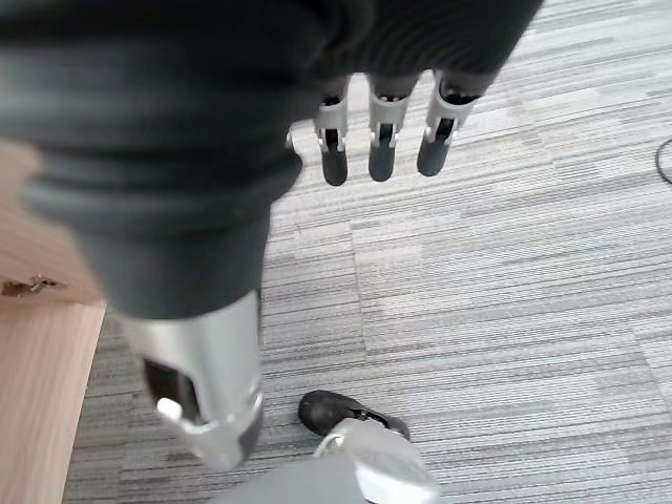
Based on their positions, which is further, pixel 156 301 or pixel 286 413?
pixel 286 413

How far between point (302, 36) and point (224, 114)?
0.02 meters

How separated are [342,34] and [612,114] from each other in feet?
2.94

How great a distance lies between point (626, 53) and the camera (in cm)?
74.8

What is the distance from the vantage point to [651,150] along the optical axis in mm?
624

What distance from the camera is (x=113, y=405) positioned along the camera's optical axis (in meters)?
0.61

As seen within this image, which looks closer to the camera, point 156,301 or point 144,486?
point 156,301

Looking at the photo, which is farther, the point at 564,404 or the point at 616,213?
the point at 616,213

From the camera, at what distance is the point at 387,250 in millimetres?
640

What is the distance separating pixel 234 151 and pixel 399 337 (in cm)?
54.5

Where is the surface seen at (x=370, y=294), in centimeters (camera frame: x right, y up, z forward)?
(9.1, -4.8, 60.8)

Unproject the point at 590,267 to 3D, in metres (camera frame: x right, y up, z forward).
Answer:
(0.453, 0.002, 0.558)

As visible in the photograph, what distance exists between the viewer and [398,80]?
0.12m

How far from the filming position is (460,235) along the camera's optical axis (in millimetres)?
626

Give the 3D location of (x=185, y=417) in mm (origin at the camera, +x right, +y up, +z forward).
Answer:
(-35, -39, 87)

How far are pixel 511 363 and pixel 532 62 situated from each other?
2.408 ft

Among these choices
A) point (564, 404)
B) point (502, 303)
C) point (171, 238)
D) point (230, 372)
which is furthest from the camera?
point (502, 303)

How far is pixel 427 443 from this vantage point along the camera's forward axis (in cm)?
49.4

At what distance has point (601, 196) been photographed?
60.6cm

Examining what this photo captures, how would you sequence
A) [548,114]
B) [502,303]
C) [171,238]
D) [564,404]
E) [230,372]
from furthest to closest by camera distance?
[548,114] > [502,303] > [564,404] > [230,372] > [171,238]

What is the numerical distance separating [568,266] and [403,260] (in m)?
0.27

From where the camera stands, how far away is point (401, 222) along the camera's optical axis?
664mm

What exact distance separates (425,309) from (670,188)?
1.616 ft
